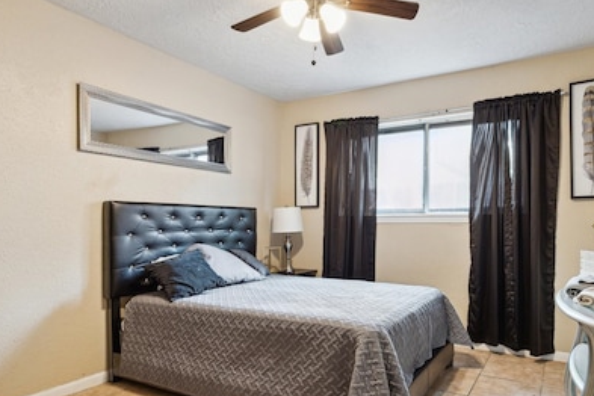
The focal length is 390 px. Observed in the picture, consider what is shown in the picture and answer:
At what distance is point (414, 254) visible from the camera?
3629 mm

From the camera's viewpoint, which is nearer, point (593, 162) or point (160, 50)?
point (593, 162)

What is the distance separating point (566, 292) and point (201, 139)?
307 cm

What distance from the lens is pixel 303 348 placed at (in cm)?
194

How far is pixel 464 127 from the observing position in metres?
3.54

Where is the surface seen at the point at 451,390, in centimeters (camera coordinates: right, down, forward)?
(103, 129, 241)

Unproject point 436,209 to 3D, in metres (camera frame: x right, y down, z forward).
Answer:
(1.36, 0.12, 3.63)

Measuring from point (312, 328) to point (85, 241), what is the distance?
69.6 inches

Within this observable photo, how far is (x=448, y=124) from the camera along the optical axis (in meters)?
3.63

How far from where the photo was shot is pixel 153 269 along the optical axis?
2842 mm

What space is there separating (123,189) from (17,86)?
33.4 inches

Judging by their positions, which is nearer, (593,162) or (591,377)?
(591,377)

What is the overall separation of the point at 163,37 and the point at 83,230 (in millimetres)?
1515

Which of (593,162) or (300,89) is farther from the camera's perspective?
(300,89)

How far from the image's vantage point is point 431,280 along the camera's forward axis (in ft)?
11.6

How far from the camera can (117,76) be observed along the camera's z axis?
308 cm

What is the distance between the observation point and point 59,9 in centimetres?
279

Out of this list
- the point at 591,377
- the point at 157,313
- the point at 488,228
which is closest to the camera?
the point at 591,377

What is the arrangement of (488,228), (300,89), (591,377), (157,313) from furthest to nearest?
(300,89) → (488,228) → (157,313) → (591,377)

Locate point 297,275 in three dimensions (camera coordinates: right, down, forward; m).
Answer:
(0.02, 0.77, 3.78)

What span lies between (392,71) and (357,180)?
3.53ft

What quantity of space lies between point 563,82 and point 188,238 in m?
3.32

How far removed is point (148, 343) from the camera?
2580 mm
